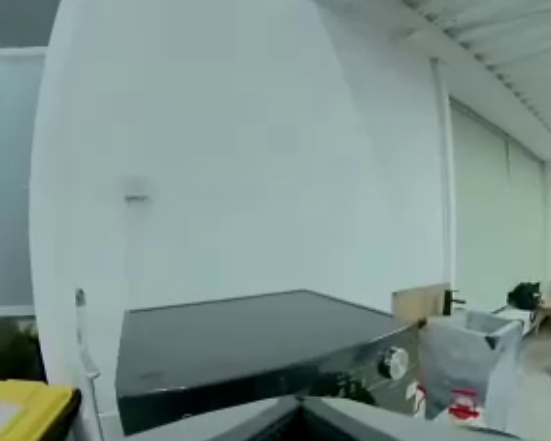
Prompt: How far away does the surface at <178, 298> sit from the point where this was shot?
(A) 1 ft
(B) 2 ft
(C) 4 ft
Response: (C)

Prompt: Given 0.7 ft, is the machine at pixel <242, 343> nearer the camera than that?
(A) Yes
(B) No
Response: (B)

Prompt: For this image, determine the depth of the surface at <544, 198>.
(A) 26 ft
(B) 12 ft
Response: (B)

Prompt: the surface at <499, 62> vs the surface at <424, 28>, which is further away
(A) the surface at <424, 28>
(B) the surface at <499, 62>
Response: (B)

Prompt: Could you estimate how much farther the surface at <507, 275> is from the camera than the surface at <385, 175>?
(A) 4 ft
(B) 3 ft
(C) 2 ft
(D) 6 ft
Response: (A)

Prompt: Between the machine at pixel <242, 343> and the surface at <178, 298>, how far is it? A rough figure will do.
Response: 2 ft

